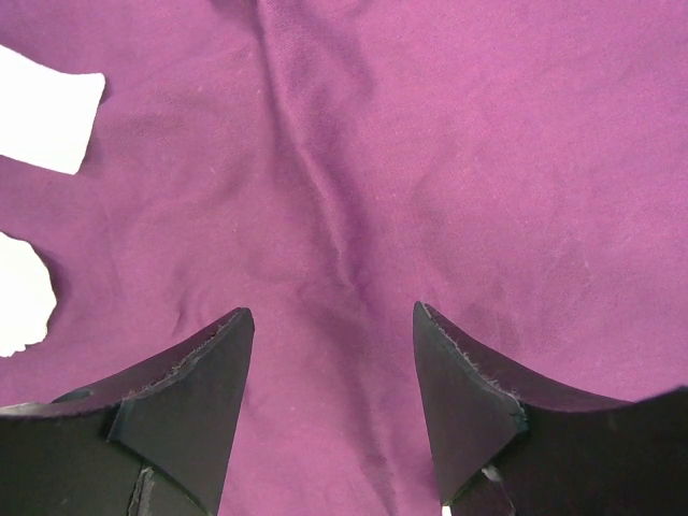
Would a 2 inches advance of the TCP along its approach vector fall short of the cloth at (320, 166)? yes
